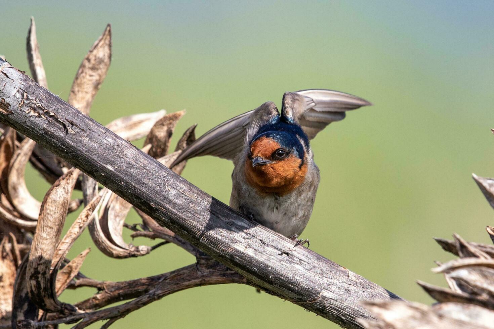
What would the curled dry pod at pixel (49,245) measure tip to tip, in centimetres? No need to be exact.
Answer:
It's about 8 cm long.
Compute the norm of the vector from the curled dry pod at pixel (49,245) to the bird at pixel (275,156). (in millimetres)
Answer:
Estimated: 154 mm.
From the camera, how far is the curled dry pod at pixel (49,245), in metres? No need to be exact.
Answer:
It's 0.41 m away.
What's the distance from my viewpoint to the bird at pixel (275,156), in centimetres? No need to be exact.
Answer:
It's roughly 46 cm from the lens.
